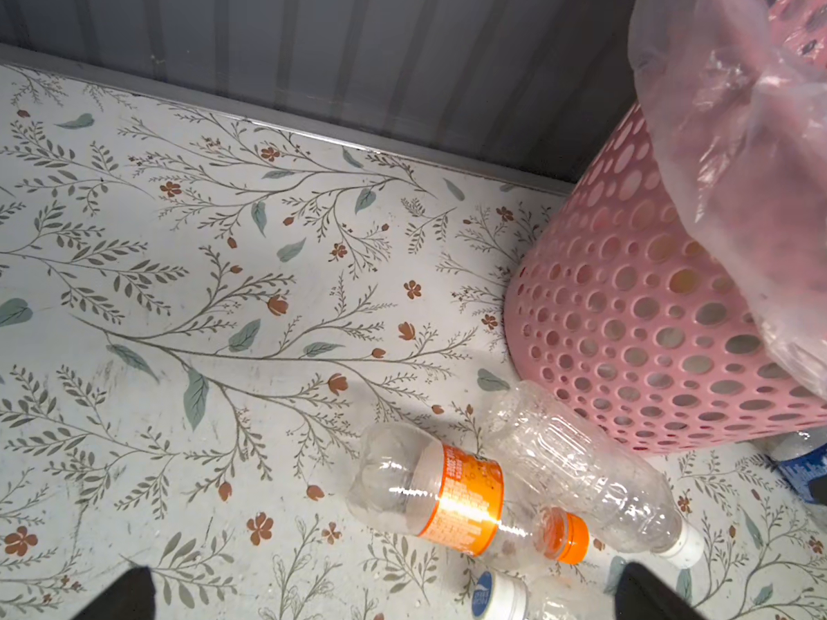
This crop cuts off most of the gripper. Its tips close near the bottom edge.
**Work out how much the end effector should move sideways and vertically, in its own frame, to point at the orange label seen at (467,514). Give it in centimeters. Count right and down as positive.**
[5.2, 12.7]

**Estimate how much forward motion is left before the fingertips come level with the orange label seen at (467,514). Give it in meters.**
0.136

